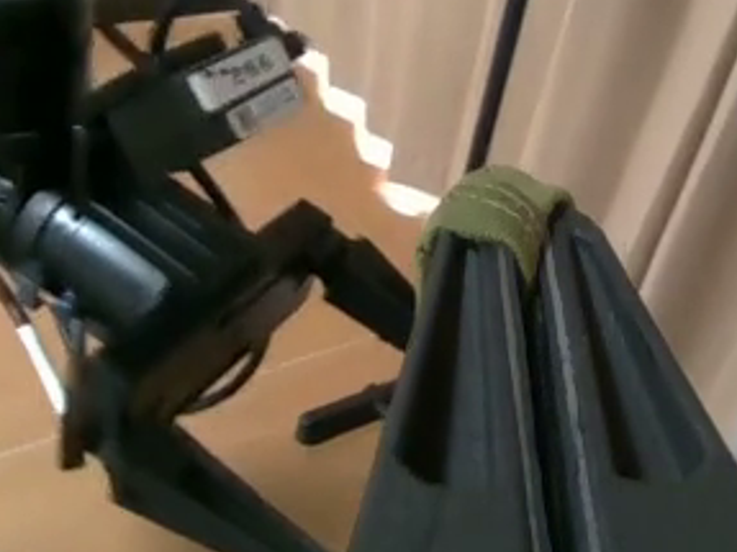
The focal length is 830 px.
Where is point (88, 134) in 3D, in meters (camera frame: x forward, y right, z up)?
(0.288, -0.093, 0.047)

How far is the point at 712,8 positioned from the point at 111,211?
24.43 inches

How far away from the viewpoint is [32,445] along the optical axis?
1.175 metres

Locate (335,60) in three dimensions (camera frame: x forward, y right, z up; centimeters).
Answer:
(149.8, -5.6, 38.7)

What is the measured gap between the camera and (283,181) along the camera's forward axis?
5.154 ft

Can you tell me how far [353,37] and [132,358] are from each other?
1.212 metres

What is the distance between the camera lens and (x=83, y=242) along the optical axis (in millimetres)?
285

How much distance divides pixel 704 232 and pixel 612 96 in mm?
191

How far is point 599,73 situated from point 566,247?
0.911 meters

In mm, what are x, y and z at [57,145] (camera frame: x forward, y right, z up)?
(286, -102, 43)

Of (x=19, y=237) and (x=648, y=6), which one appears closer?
(x=19, y=237)

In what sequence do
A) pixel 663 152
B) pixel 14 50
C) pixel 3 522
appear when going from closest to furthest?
1. pixel 14 50
2. pixel 663 152
3. pixel 3 522

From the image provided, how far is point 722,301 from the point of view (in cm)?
89.3

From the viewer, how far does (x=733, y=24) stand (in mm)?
705

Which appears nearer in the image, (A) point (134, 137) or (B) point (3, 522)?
(A) point (134, 137)

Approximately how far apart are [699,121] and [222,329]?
0.646m

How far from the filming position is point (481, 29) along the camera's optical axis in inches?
43.10

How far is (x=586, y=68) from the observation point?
3.164 feet

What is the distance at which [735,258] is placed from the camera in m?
0.858

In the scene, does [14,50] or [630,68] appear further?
[630,68]

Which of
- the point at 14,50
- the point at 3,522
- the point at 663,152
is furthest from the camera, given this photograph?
the point at 3,522

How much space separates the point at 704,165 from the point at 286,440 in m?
0.662

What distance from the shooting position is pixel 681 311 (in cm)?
95.5
